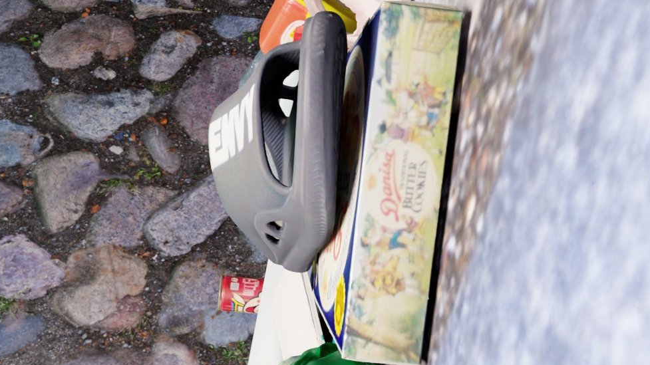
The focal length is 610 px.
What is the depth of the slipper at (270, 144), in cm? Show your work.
Edge pixels: (321, 11), (303, 271)
True span parallel to the image plane ≈ 17.5 cm
Span in the image = √((321 - 303)² + (271 - 11)²) = 261 px
Depth = focal length · true span / span in the image = 610 · 17.5 / 261 = 40.9 cm
